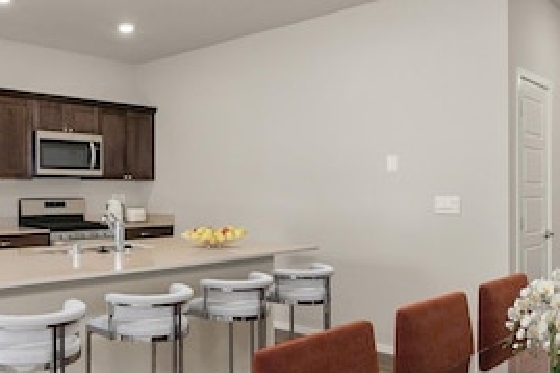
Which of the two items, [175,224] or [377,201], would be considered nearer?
[377,201]

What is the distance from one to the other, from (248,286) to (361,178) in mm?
2243

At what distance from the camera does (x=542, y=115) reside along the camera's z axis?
199 inches

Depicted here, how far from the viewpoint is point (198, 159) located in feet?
20.5

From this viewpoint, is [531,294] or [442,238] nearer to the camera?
[531,294]

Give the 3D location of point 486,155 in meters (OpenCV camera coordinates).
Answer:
(1.35, -0.21, 4.43)

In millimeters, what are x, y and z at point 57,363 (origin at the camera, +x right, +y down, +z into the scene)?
(-830, 659, 2142)

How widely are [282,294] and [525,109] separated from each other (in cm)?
242

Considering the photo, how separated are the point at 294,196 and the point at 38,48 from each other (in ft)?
9.99

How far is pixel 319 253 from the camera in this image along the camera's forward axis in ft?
17.2

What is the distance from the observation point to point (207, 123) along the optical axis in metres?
6.15

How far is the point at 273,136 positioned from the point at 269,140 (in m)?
0.06

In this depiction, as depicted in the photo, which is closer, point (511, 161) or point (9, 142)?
point (511, 161)

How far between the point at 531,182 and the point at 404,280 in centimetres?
116

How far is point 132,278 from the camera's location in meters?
3.11

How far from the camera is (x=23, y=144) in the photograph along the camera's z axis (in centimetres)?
545

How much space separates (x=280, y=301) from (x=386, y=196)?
1733 millimetres

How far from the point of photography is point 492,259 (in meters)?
4.40

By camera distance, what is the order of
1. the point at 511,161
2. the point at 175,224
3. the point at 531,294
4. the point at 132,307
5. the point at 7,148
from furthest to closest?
the point at 175,224 > the point at 7,148 > the point at 511,161 > the point at 132,307 > the point at 531,294

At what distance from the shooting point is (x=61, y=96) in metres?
5.83

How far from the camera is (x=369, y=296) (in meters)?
4.95

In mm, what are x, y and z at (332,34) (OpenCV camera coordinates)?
(393, -1257, 5194)

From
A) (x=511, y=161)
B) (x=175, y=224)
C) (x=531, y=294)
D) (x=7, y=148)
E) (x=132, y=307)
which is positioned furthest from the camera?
(x=175, y=224)
